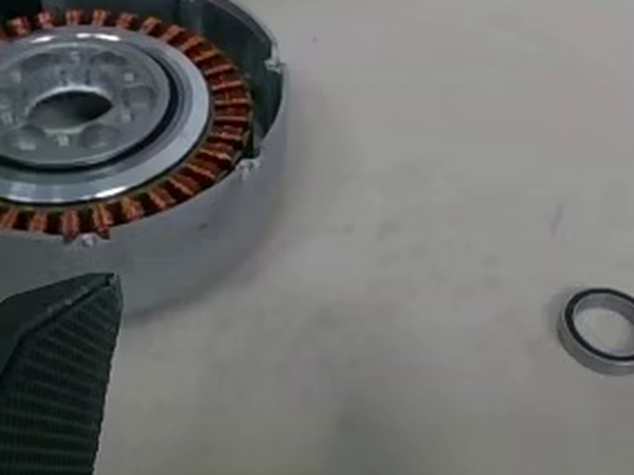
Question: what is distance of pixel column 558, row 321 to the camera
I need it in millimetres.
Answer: 173 mm

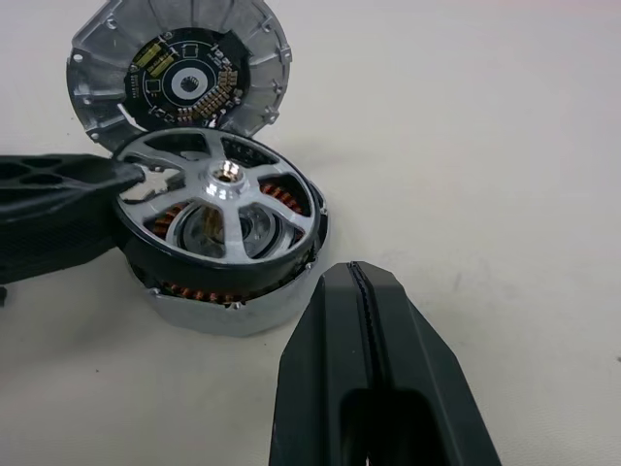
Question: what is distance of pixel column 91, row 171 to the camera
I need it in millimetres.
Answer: 118 mm

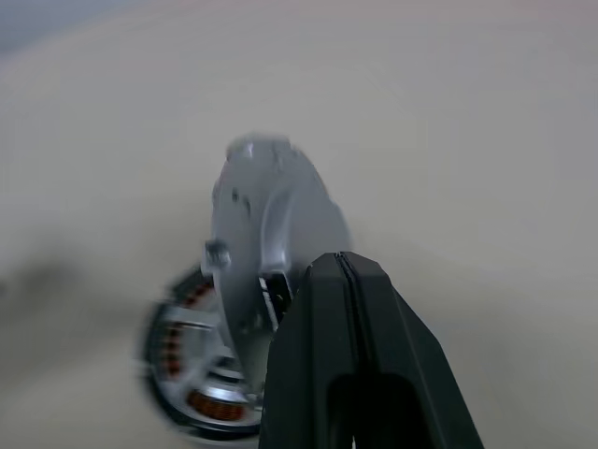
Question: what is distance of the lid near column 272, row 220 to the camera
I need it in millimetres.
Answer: 97 mm

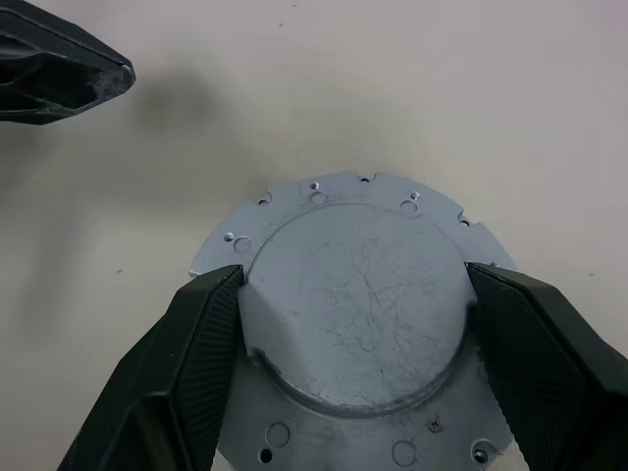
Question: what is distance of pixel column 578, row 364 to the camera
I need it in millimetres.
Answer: 59 mm

